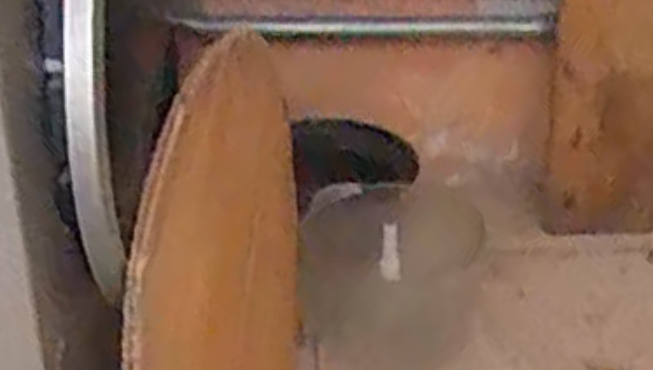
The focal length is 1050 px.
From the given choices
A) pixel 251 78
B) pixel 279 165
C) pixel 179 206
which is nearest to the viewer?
pixel 179 206

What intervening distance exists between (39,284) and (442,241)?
31.73 inches

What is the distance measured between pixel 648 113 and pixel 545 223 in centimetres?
20.7

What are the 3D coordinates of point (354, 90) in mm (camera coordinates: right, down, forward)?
(38, -128, 1414)

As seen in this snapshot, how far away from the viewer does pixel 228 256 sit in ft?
3.248

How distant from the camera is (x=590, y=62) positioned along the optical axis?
4.547ft

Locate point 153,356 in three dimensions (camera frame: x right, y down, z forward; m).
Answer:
(-0.131, 0.130, 0.805)

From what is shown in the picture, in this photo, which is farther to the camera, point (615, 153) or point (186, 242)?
point (615, 153)

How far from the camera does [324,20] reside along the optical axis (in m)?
1.321

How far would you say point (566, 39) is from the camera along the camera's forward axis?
1.375 meters

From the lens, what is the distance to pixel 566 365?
1.236m

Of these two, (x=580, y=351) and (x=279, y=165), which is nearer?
(x=279, y=165)

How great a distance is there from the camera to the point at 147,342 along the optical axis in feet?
2.595

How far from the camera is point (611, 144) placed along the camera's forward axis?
1411 mm

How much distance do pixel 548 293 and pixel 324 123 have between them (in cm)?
37.2

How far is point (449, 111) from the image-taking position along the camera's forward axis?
147.2 cm

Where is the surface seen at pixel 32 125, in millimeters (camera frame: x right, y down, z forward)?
(-185, -38, 675)

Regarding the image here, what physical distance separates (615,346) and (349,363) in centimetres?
32.8

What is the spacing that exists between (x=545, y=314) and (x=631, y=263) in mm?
137

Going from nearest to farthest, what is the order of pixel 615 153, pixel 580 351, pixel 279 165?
pixel 279 165 < pixel 580 351 < pixel 615 153

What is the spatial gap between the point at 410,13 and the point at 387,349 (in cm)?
43.7

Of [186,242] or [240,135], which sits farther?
[240,135]

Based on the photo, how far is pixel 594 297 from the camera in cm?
134.6
